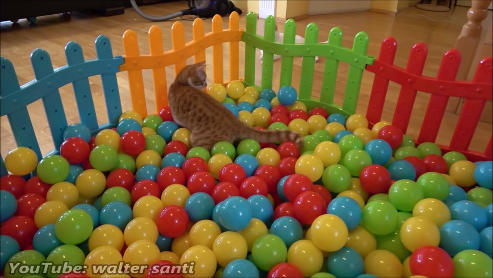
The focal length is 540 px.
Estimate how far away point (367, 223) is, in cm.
100.5
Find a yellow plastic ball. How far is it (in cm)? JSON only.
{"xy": [329, 232], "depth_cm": 94.4}
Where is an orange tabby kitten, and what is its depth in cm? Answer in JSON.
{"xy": [213, 114], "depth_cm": 127.8}
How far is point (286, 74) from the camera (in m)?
1.557
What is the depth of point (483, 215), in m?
1.003
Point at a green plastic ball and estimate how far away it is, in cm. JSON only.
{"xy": [74, 226], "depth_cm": 97.2}
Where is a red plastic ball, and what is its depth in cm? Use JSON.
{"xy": [308, 207], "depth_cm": 101.7}
